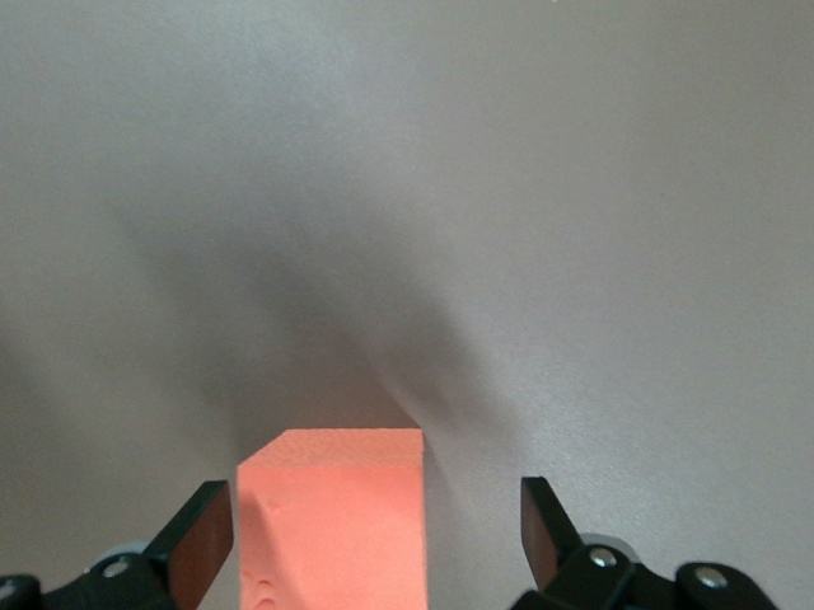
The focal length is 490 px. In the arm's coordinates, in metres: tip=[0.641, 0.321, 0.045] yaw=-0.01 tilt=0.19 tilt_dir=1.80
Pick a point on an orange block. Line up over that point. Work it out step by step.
Orange block: at (332, 498)
Where the gripper would land: (377, 486)
Offset right in the picture ≈ -0.014 m
Offset up in the picture ≈ -0.002 m
Picture right, in the arm's axes = (cos(yaw), sin(yaw)) = (cos(-0.01), sin(-0.01)) = (1.000, -0.010)
Picture up, in the arm's axes = (-sin(yaw), cos(yaw)) = (0.010, 1.000)
Move = offset right * picture right + offset up * picture up = -0.014 * (1.000, -0.010) + (-0.002) * (0.010, 1.000) = (-0.014, -0.002) m
Goal = tip + move = (0.641, 0.321) + (-0.014, -0.002) = (0.627, 0.319) m
Length of the move = sqrt((-0.014)^2 + (-0.002)^2) = 0.014 m
Lined up before the move (within 0.02 m)? 0.014 < 0.02, so yes
